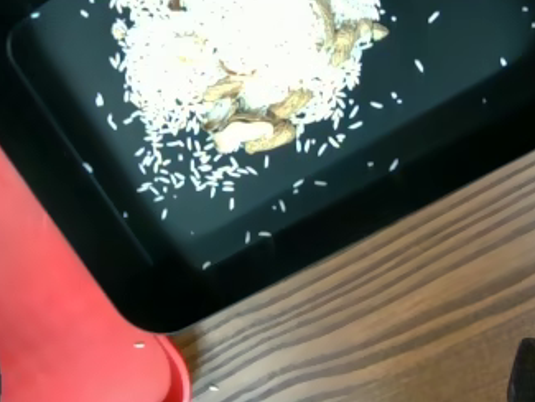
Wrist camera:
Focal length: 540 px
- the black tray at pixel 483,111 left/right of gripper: Right
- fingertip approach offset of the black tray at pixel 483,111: 18.0 centimetres
